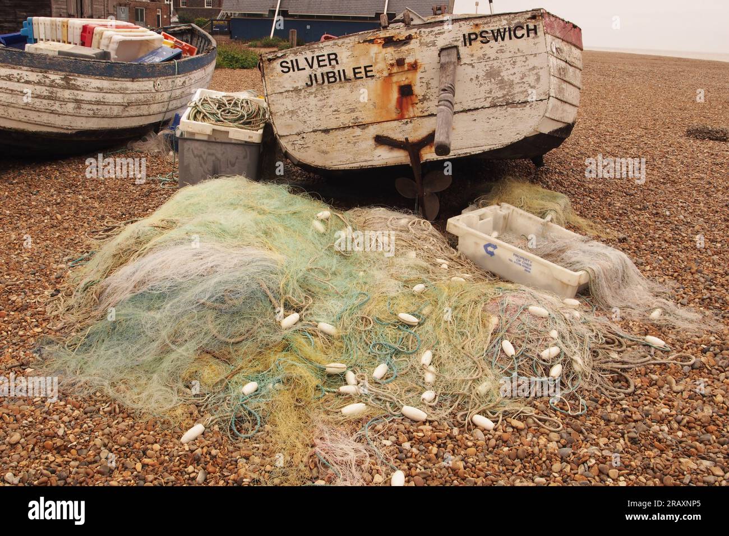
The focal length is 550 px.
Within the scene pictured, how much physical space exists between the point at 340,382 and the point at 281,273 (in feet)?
3.20

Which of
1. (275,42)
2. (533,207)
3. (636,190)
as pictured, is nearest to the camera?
(533,207)

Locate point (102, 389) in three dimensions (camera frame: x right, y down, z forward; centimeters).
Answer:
(-176, 82, 369)

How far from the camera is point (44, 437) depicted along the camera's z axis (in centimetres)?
329

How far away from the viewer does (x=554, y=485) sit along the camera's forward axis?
9.78 ft

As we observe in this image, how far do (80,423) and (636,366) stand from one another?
374cm

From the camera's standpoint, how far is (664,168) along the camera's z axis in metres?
8.32

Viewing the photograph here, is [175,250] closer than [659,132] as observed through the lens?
Yes

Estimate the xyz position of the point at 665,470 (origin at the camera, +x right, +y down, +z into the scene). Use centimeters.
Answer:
(166, 112, 304)

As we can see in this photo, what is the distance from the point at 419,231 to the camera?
539cm

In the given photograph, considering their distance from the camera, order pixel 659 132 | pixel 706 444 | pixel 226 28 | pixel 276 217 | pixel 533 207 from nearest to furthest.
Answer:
1. pixel 706 444
2. pixel 276 217
3. pixel 533 207
4. pixel 659 132
5. pixel 226 28

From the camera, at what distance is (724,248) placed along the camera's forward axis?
5836 millimetres

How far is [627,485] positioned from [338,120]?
4382 mm

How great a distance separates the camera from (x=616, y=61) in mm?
26938

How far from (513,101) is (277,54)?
2498 millimetres

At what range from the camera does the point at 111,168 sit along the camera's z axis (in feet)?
26.3

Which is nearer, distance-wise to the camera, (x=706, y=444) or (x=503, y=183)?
(x=706, y=444)

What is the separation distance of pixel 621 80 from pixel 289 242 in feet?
56.9

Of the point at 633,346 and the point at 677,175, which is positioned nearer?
the point at 633,346

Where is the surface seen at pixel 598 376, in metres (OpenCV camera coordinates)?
(1.63, 0.76, 3.83)

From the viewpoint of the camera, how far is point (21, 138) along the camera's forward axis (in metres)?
7.47

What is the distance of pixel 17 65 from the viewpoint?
6938 millimetres
